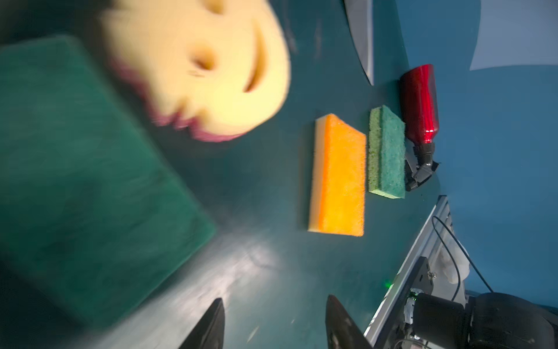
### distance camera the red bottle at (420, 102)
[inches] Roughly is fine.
13 in.

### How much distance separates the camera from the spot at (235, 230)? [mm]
155 mm.

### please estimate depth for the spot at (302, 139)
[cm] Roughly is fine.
20 cm.

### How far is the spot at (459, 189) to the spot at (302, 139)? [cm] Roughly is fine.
51 cm.

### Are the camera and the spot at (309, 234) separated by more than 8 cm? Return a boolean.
True

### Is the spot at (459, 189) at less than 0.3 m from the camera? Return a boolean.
False

